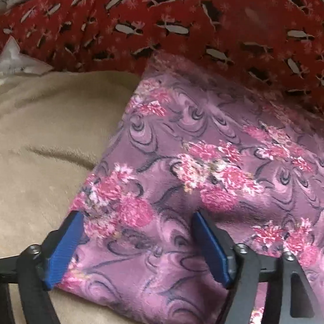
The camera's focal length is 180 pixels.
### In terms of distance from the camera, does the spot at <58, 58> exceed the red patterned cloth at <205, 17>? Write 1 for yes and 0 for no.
1

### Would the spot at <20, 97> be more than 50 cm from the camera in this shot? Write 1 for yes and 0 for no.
0

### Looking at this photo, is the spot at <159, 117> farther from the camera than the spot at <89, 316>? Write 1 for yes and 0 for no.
1

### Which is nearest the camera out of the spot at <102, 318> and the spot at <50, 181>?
the spot at <102, 318>

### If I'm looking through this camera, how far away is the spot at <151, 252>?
10.2 cm

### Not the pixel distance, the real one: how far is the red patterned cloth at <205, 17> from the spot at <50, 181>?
28.4 cm

